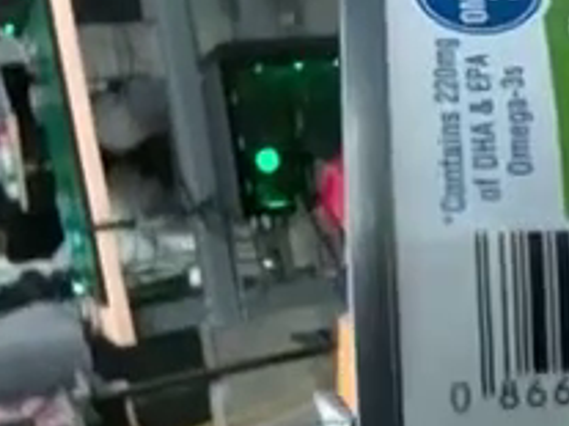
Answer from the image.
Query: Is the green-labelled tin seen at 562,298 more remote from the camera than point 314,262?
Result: No
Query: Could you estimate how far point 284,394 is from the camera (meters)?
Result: About 3.20 meters
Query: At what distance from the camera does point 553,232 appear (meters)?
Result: About 0.06 meters
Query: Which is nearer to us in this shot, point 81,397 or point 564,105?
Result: Point 564,105
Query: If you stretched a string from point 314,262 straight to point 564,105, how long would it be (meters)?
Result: About 2.80 meters
